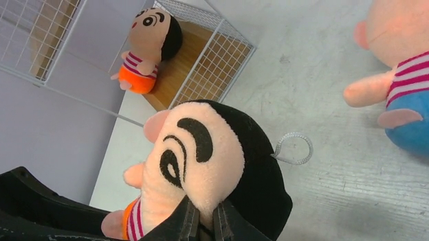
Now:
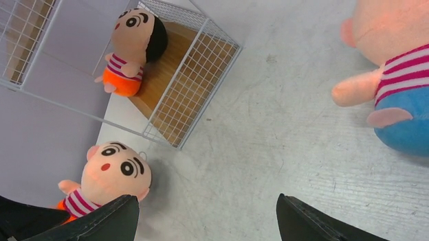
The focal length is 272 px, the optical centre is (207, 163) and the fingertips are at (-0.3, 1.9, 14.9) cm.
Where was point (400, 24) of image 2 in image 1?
[414, 27]
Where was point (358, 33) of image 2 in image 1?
[371, 35]
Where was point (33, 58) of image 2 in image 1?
[57, 55]
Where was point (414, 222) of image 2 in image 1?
[423, 221]
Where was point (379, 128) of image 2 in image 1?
[389, 128]
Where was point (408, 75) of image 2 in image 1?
[420, 77]
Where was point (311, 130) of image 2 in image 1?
[322, 130]
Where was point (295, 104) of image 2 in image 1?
[307, 103]
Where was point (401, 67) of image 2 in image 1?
[413, 69]
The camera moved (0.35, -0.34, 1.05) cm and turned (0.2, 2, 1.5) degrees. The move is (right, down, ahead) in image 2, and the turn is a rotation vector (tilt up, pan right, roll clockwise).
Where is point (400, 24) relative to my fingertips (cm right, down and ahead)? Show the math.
In image 1: (414, 27)
Lens distortion: small
Without the rotation = (414, 27) rotated by (-0.2, -2, -1.5) degrees = (396, 26)
Disparity in x = 396 - 400 = -4 px, too small to triangulate
Estimated depth: about 20.1 cm
Right of the camera: about 14.5 cm
Down from the camera: about -10.5 cm
Offset = (right, down, depth) - fingertips = (14.5, -10.5, 20.1) - (-0.3, 1.9, 14.9) = (14.8, -12.4, 5.2) cm
Between the fingers? no
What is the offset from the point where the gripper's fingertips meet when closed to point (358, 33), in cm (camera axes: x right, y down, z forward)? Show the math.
In image 1: (371, 35)
Lens distortion: small
Without the rotation = (371, 35) rotated by (-0.2, -2, -1.5) degrees = (355, 35)
Disparity in x = 355 - 358 = -3 px, too small to triangulate
Estimated depth: about 23.5 cm
Right of the camera: about 13.3 cm
Down from the camera: about -11.5 cm
Offset = (right, down, depth) - fingertips = (13.3, -11.5, 23.5) - (-0.3, 1.9, 14.9) = (13.6, -13.4, 8.6) cm
Between the fingers? no
